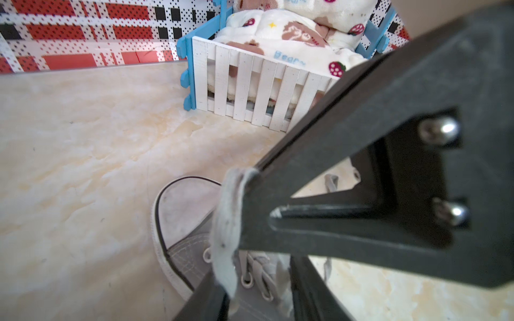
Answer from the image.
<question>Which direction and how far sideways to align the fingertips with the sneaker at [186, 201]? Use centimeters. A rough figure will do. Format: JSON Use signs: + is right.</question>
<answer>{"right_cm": -6}</answer>
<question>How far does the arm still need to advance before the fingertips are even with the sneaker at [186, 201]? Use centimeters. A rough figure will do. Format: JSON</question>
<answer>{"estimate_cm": 6}</answer>
